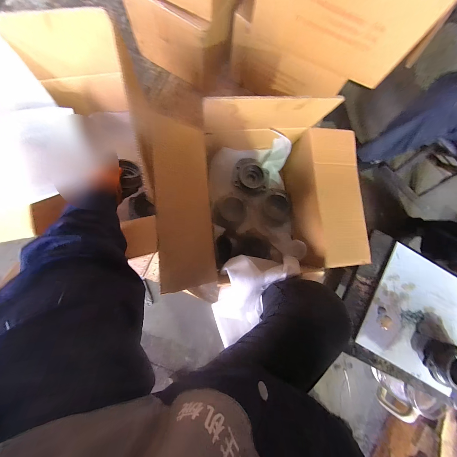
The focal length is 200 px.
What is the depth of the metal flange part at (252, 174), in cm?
66.1
